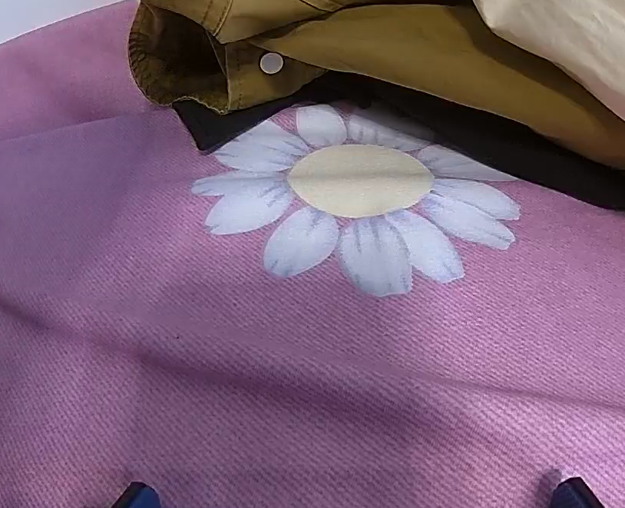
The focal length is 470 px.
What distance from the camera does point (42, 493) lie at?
11.2 cm

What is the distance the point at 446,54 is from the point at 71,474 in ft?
0.686

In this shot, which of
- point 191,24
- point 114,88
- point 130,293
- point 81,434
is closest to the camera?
point 81,434

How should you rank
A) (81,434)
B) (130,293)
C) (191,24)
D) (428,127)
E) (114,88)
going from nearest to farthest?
(81,434) → (130,293) → (428,127) → (191,24) → (114,88)

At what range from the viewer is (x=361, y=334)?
0.146 metres

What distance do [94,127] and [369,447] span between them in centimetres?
26.7

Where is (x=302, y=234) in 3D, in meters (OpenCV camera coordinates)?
(-0.004, -0.008, 0.186)

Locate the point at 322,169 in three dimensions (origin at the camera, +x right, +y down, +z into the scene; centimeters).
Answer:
(0.4, -3.9, 21.9)

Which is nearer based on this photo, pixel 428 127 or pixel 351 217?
pixel 351 217

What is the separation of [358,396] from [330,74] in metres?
0.188

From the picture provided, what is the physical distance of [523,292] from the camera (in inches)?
6.07

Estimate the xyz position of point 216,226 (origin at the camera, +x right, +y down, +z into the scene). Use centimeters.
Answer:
(-3.9, -1.2, 19.4)

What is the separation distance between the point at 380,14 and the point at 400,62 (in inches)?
1.06

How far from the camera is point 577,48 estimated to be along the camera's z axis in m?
0.132

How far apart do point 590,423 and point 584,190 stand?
0.124 metres

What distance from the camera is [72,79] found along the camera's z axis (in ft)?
1.149

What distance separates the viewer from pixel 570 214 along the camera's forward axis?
18.5cm

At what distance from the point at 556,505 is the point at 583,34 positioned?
143mm

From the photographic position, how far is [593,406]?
114 mm

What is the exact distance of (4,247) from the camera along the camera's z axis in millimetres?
207

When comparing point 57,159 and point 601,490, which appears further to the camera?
point 57,159

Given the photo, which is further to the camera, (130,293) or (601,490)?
(130,293)

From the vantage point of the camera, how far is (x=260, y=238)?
0.186 metres
